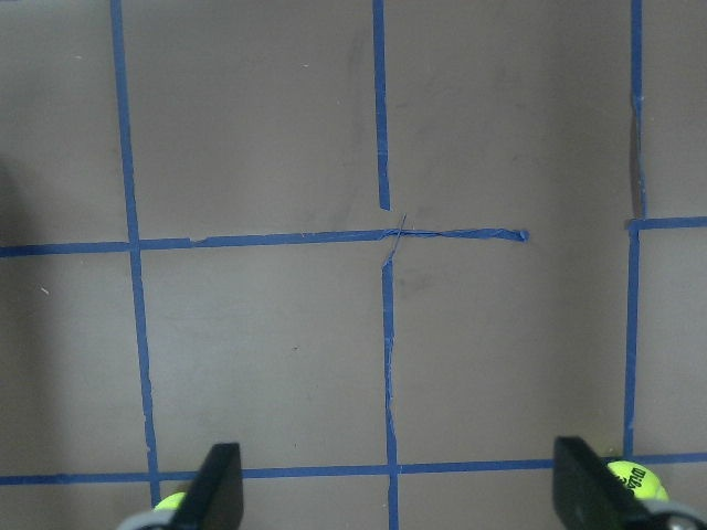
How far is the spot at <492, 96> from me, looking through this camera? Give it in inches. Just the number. 18.8
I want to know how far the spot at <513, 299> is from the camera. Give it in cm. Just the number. 49.9
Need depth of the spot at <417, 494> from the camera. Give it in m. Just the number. 0.524
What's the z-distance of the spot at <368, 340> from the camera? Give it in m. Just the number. 0.505
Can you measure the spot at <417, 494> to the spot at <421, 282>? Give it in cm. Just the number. 21.9
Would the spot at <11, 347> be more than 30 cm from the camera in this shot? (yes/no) yes
